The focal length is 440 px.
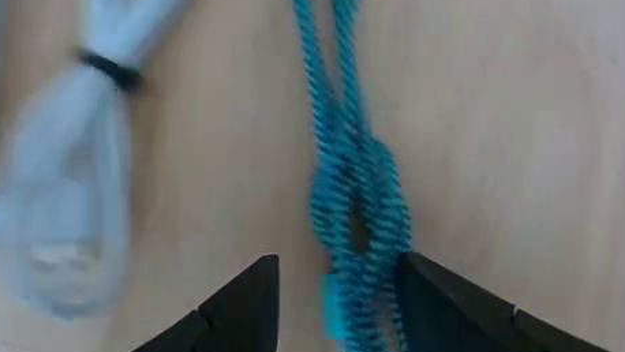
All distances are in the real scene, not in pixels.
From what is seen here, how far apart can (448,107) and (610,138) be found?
4.0 centimetres

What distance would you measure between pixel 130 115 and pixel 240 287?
68 millimetres

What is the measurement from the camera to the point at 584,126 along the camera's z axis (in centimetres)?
11.2

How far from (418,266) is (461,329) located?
0.076 ft

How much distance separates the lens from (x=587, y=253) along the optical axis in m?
0.11

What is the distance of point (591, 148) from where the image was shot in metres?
0.11

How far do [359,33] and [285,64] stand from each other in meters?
0.02

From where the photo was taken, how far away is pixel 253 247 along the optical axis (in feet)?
0.39

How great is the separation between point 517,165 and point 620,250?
1.26 inches

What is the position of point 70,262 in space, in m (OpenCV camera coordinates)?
(-0.064, 0.023, 0.113)

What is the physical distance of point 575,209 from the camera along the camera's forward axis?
0.11m

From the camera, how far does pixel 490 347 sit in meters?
0.06

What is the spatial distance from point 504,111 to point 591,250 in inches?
1.61

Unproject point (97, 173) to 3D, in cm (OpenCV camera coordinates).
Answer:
(-5.6, 0.0, 11.3)

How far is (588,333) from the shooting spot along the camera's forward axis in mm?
111

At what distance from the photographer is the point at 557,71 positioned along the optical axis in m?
0.11

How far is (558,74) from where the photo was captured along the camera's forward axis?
0.11 m

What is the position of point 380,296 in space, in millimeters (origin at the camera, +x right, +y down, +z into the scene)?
(17, 31, 111)
